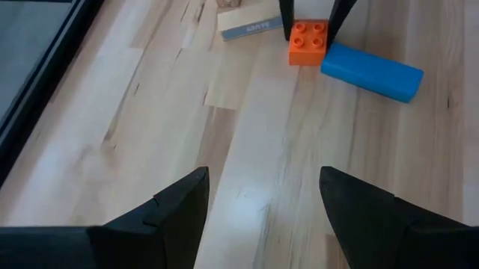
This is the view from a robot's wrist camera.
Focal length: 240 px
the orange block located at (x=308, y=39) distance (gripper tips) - 156 millimeters
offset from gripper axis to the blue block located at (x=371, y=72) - right: 95 millimeters; up: 38 millimeters
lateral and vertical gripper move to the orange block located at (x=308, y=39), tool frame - right: 49 millimeters; up: 63 millimeters
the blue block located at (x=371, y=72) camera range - 195 millimeters
